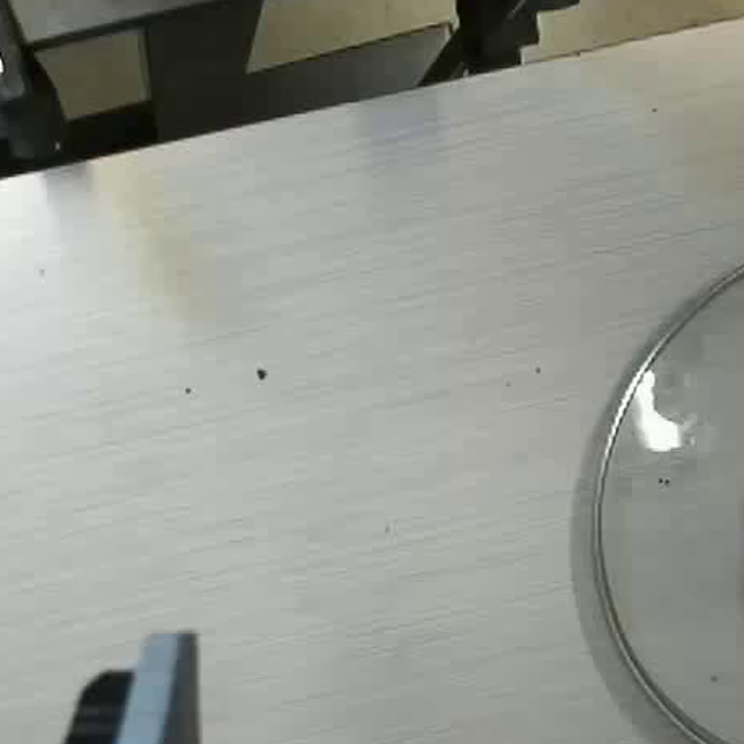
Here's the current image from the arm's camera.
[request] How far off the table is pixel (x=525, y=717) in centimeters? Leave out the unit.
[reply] 0.0
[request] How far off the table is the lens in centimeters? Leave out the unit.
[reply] 50.8
